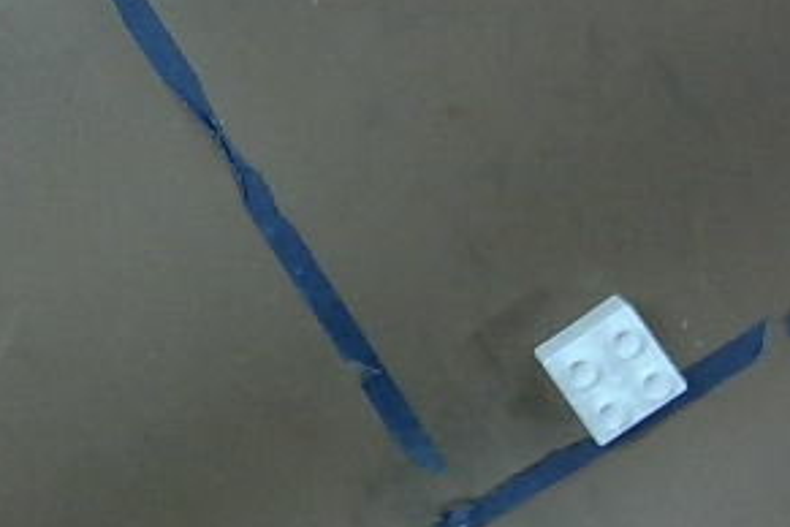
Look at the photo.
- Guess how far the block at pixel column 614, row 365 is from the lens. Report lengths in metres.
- 0.378 m
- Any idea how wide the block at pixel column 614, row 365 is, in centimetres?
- 3.2 cm
